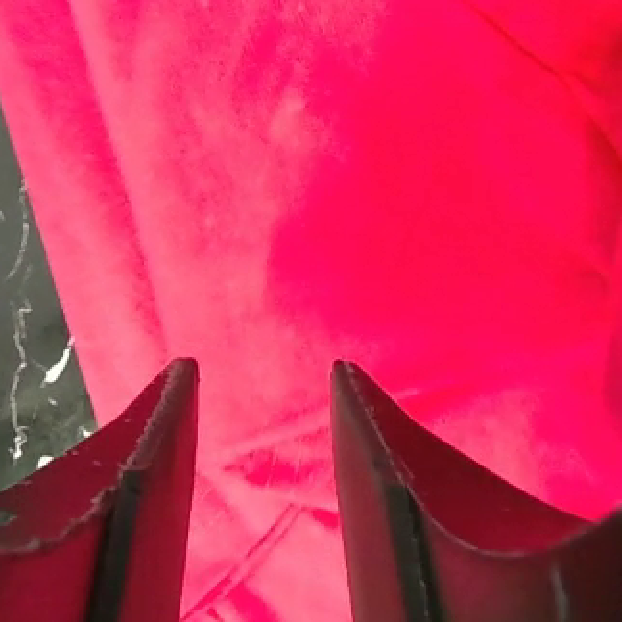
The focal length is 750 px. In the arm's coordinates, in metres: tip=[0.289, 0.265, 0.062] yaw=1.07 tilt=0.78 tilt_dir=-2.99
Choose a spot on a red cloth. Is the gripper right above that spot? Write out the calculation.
Red cloth: pixel (482, 104)
Where the gripper would land: (339, 328)
Gap right in the picture ≈ 0.031 m
Gap up in the picture ≈ 0.052 m
Picture right, in the arm's axes = (cos(yaw), sin(yaw)) = (cos(1.07), sin(1.07)) = (0.480, 0.877)
Picture up, in the arm's axes = (-sin(yaw), cos(yaw)) = (-0.877, 0.480)
Move = gap right × picture right + gap up × picture up = 0.031 × (0.480, 0.877) + 0.052 × (-0.877, 0.480) = (-0.031, 0.052) m
Target = tip + move = (0.289, 0.265) + (-0.031, 0.052) = (0.258, 0.317) m
Length of the move = √((-0.031)² + 0.052²) = 0.061 m
Lined up (within 0.02 m)? 0.061 ≥ 0.02, so no
